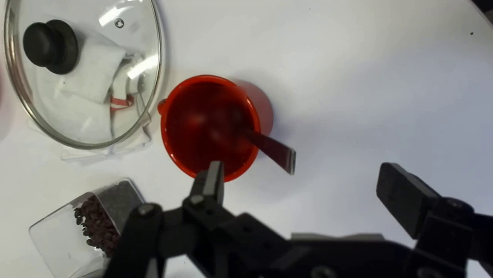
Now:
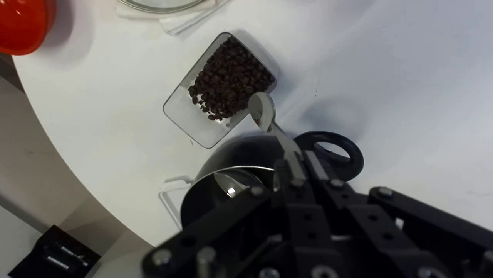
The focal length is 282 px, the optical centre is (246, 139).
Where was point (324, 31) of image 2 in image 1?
hidden
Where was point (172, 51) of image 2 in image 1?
[71, 171]
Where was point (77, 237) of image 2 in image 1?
out of view
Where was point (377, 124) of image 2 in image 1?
out of view
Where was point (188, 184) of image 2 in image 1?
out of view
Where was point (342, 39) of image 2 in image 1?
hidden
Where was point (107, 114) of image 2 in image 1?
[1, 199]
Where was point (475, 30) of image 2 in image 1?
hidden
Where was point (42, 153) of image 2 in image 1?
out of view
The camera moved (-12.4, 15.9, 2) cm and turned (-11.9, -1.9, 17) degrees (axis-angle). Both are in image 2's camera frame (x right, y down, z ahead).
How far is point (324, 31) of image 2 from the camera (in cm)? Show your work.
Same point in image 1: hidden, so can't triangulate
Estimated depth ≈ 34.7 cm
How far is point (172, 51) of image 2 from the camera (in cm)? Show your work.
Same point in image 1: (71, 171)
Lens distortion: small
Corrected for the turn = (71, 171) rotated by (11.9, 1.9, -17) degrees = (95, 160)
Disparity in y = 160 - 51 = 109 px
Pixels from centre = 160 - 139 = 21 px
Depth = (focal length * move down - pixels from centre * move ahead) / disparity = (282 * 15.9 - 21 * 2) / 109 = (4483.8 - 42) / 109 = 4441.8 / 109 = 40.8 cm
